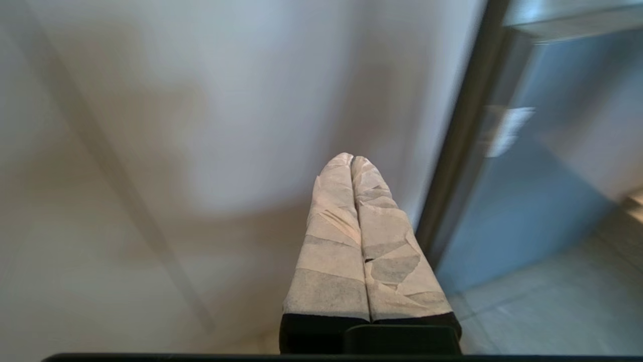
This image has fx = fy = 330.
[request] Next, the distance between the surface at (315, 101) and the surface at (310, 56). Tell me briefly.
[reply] A string stretched from the surface at (315, 101) to the surface at (310, 56) would measure 6.5 centimetres.
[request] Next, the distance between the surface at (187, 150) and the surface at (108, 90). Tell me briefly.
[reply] A string stretched from the surface at (187, 150) to the surface at (108, 90) would measure 11.4 centimetres.
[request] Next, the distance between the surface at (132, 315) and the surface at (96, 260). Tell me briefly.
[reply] A string stretched from the surface at (132, 315) to the surface at (96, 260) would measure 18.7 centimetres.
